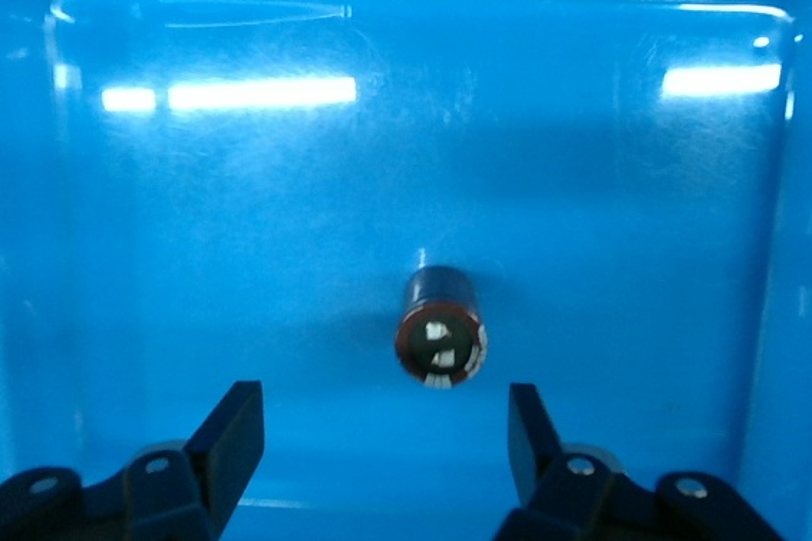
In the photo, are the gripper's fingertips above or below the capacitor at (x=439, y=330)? Below.
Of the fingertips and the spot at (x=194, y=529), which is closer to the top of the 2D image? The fingertips.
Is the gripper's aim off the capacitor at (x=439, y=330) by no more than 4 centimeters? Yes.
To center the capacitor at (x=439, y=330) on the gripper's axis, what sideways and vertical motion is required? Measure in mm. 17 millimeters right, then 25 millimeters up.
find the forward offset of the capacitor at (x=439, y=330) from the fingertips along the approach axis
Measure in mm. 15 millimeters.
